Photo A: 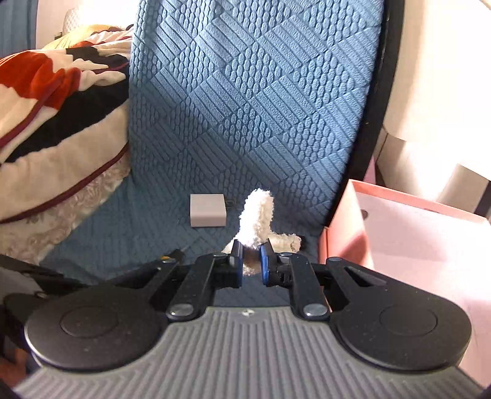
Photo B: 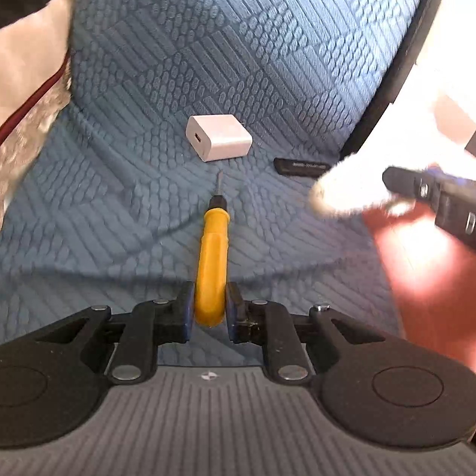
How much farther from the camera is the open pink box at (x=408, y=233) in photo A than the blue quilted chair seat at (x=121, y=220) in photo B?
6.7 centimeters
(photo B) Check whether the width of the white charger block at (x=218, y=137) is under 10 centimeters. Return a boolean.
true
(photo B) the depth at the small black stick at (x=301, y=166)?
approximately 31.1 centimeters
